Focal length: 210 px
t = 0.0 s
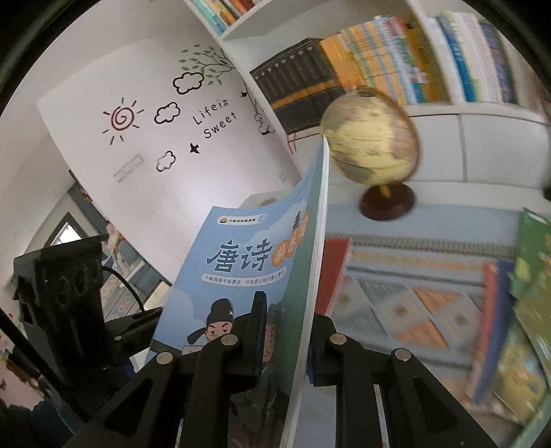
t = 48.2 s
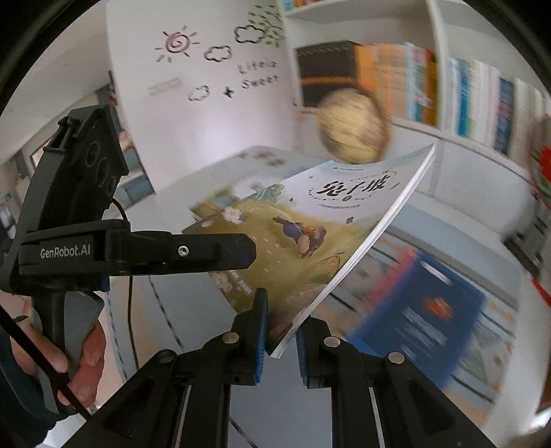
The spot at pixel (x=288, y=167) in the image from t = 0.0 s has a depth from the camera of 2.21 m.
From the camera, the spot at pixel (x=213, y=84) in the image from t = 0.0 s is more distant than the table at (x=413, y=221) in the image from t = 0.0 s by 1.09 m.
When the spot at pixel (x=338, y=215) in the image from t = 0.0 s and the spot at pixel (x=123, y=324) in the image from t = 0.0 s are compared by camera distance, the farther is the spot at pixel (x=338, y=215) in the image from t = 0.0 s.
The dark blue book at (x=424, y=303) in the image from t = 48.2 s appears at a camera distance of 0.25 m.
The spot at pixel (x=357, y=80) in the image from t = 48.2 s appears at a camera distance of 0.46 m.
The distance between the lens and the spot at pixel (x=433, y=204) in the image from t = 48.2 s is 0.43 m.
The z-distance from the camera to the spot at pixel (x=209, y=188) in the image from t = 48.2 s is 0.66 m.
